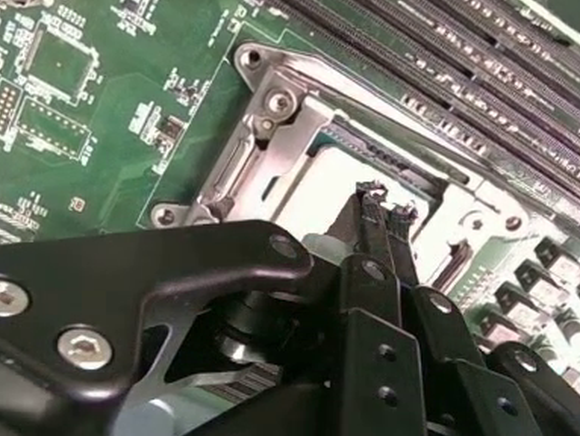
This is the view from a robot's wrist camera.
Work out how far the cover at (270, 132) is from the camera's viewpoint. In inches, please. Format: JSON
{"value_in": 7}

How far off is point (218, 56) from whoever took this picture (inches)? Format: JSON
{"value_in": 7}

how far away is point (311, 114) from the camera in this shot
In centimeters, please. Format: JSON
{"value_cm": 17}

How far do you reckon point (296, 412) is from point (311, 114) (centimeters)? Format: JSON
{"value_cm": 10}

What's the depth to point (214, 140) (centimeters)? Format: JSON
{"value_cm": 18}

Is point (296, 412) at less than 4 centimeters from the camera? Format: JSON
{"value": false}

